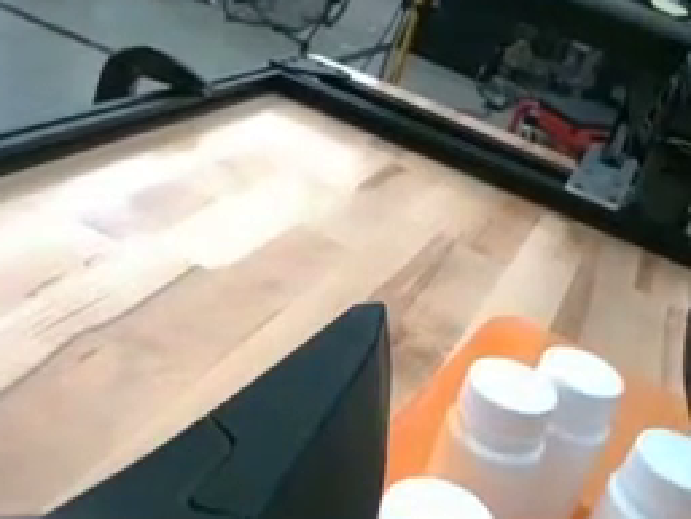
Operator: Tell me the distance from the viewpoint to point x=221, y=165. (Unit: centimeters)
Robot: 63.5 cm
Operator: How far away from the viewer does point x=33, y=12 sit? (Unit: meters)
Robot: 3.401 m
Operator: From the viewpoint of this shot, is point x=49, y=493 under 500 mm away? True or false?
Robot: true
